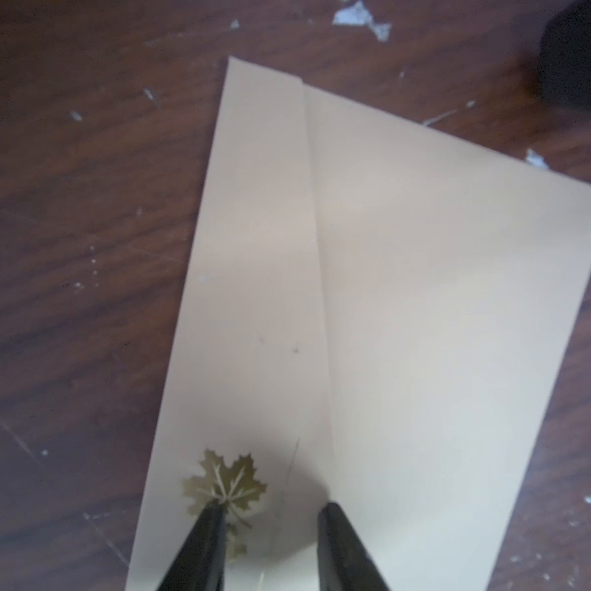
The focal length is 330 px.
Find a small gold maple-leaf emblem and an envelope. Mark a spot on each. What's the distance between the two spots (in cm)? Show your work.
Small gold maple-leaf emblem: at (224, 486), depth ≈ 9.2 cm
Envelope: at (435, 307), depth ≈ 9.2 cm
Difference in the image plane ≈ 7.5 cm
Depth difference = 9.2 - 9.2 = 0.0 cm
Straight-line distance = √(difference in the image plane² + depth difference²) = √(7.5² + 0.0²) = 7.5 cm
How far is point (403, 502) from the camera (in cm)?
9.9
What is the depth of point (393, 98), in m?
0.085
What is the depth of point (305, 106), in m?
0.084
